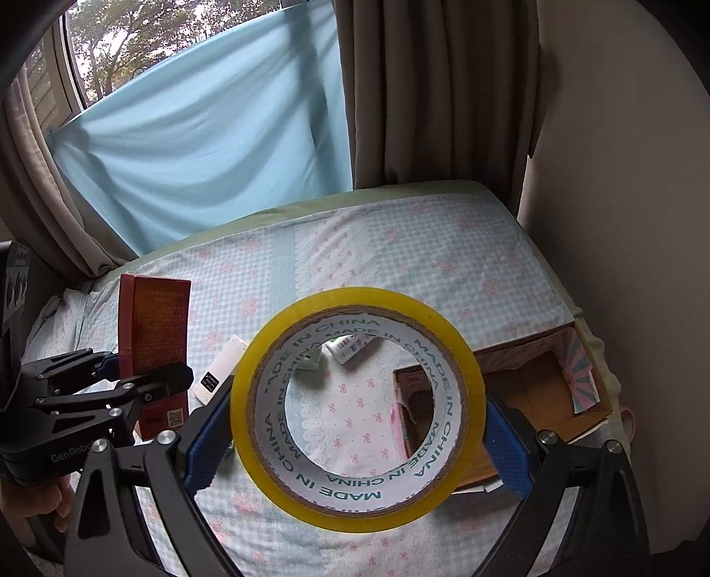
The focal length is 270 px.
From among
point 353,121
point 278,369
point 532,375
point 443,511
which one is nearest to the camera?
point 278,369

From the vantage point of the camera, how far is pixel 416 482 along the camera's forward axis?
0.287 feet

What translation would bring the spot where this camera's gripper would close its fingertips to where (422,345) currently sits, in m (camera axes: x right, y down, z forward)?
(0.025, -0.020, -0.026)

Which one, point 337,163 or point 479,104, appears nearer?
point 479,104

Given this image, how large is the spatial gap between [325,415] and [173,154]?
1002mm

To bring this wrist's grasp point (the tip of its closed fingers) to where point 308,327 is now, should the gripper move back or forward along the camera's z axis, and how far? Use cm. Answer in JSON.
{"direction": "back", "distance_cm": 3.0}

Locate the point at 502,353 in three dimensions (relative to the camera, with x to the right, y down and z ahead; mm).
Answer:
(218, 74, 358)

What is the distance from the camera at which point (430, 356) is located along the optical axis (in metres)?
0.10

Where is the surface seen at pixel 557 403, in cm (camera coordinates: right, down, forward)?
(35.0, 17.4, 35.3)

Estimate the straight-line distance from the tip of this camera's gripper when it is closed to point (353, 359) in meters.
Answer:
0.35

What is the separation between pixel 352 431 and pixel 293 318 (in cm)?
37.0

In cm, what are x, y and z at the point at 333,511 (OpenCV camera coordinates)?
(-0.8, 7.7, 7.9)

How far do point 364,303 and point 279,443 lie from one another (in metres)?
0.07

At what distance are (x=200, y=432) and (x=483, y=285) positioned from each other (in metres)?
0.56

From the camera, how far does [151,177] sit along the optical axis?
2.481 ft

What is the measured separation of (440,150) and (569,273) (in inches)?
21.59

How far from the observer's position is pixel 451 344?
9.5 centimetres

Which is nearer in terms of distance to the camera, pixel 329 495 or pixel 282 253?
pixel 329 495

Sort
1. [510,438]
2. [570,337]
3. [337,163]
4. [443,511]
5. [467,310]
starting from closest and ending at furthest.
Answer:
[510,438] → [443,511] → [570,337] → [467,310] → [337,163]

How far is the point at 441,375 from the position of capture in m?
0.10

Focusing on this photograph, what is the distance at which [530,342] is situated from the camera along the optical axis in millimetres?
346

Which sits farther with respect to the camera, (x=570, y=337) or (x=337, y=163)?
(x=337, y=163)

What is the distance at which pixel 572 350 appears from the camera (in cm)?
34.3

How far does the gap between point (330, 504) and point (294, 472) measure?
0.02m

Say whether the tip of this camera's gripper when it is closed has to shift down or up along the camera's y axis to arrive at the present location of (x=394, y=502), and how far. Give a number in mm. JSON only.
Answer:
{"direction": "down", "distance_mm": 38}

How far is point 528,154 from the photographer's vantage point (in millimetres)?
618

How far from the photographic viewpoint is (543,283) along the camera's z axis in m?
0.49
